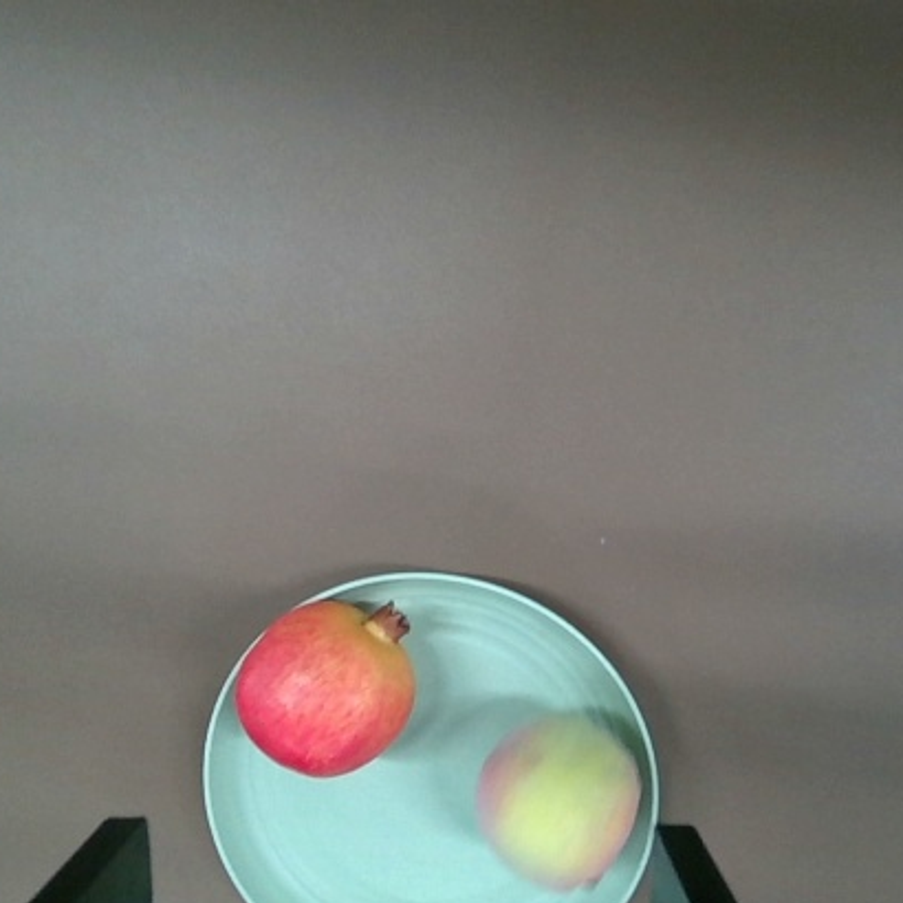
lateral move to align with the green plate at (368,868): 38 millimetres left.
Wrist image vertical direction from the gripper axis for the green plate: Down.
lateral correction for the fruit at (324,688): Left.
the fruit at (324,688) depth along approach from the fingertips: 202 millimetres.
the green plate along-axis offset from fingertips: 269 millimetres.
